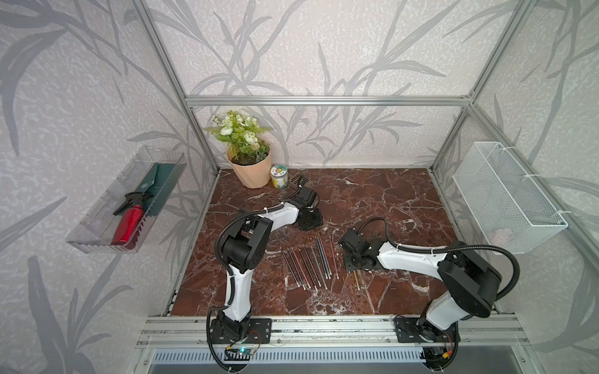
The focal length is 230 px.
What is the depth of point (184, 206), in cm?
100.3
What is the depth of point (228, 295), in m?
0.605
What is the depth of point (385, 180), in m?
1.185
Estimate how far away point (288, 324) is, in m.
0.771
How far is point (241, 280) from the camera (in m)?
0.569
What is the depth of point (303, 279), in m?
0.859
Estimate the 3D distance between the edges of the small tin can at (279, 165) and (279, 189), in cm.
12.1
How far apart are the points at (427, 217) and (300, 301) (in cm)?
65.9
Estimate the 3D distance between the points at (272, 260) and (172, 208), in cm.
44.9
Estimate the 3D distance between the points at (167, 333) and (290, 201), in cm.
59.6
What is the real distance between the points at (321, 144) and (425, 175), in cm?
57.0
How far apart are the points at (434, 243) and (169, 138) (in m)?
1.151
